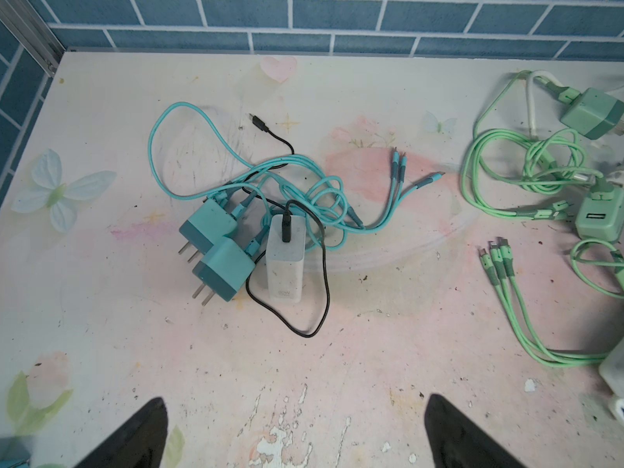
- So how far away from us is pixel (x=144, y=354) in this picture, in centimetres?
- 23.7cm.
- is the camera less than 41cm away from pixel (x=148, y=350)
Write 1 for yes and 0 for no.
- 1
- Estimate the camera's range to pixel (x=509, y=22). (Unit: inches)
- 16.1in.
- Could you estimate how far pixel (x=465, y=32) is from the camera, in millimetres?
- 419mm.
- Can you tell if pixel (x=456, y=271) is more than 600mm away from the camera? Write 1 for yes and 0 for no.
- 0
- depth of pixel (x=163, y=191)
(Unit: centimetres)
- 30.5cm.
